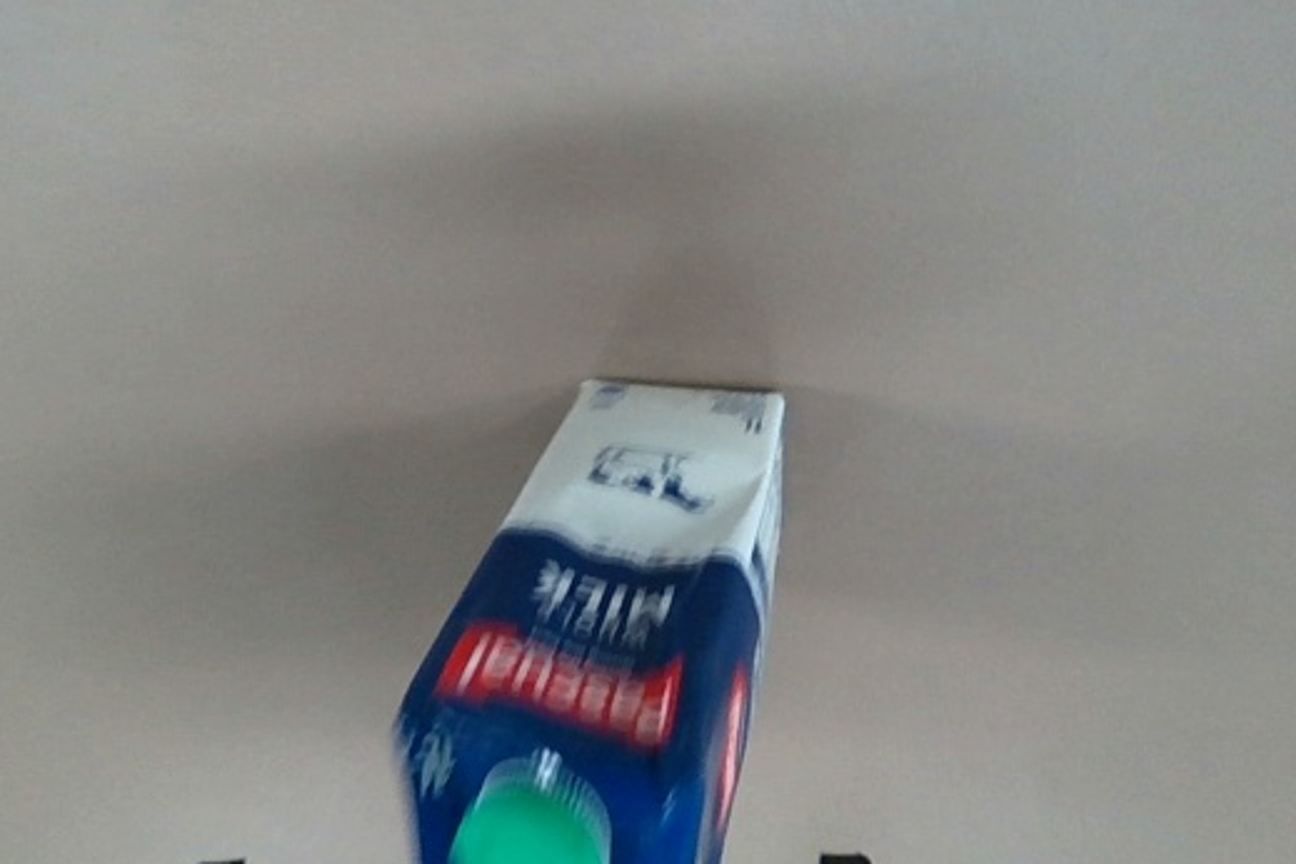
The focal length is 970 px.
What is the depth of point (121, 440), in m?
0.405
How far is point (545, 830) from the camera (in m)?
0.191
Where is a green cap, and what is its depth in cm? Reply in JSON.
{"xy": [528, 860], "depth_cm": 19.4}
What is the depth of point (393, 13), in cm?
30.6
